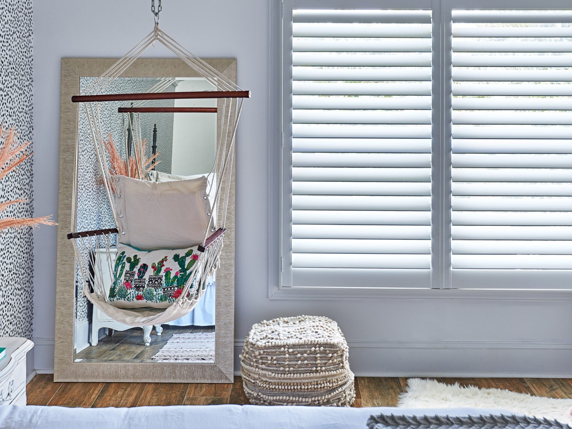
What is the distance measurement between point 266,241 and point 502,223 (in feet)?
4.13

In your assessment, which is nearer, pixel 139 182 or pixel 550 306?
pixel 139 182

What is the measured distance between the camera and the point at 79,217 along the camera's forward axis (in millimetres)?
2904

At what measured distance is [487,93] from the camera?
111 inches

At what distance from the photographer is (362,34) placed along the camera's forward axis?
285 centimetres

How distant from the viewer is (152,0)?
2.31m

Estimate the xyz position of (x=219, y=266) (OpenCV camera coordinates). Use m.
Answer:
(-0.33, 0.26, 2.74)

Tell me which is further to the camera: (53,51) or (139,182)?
(53,51)

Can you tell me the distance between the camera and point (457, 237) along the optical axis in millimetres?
2880

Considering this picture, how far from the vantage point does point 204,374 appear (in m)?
2.91

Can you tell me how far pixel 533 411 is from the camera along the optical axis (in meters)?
2.51

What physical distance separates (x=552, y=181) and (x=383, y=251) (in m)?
0.96

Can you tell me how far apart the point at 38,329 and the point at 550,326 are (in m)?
2.79

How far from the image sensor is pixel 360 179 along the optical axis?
9.48ft

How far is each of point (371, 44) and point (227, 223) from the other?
3.96ft

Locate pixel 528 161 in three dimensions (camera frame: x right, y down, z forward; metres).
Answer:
(1.28, -0.28, 2.84)

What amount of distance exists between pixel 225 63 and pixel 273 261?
3.55 feet

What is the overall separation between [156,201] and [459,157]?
1574 mm

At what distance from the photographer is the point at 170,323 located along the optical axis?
2.94m

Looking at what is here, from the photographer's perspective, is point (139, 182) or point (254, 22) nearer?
point (139, 182)

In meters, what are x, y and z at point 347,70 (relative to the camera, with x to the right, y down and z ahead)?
(0.33, -0.76, 2.87)
